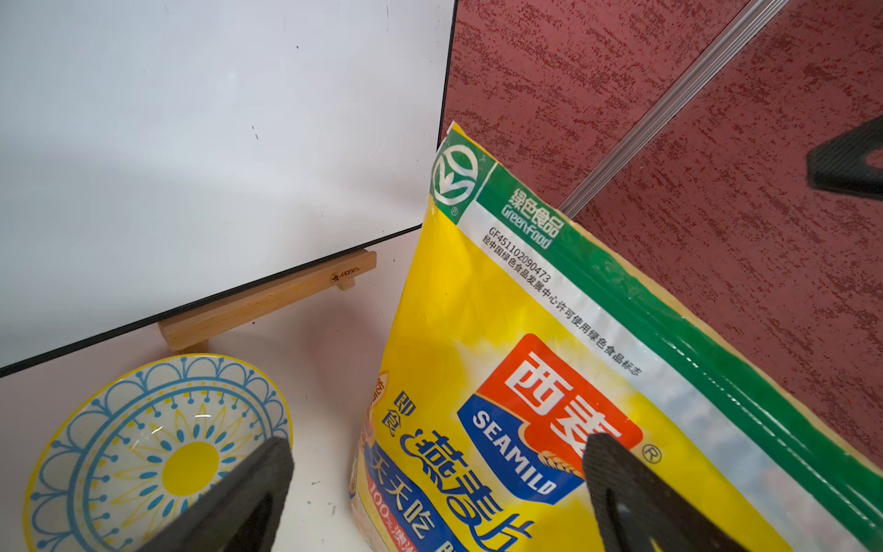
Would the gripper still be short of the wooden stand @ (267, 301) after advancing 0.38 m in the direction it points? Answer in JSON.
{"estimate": false}
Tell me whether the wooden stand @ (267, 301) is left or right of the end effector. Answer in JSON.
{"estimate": "left"}
